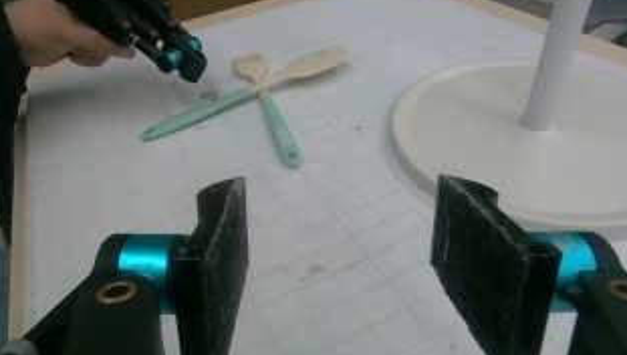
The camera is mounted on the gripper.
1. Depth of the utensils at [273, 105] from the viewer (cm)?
roughly 38.9cm
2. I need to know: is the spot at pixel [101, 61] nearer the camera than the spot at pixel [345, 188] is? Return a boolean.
false
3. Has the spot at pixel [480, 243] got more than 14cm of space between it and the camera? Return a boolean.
false
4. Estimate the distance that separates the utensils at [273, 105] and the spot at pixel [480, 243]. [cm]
roughly 31.8cm
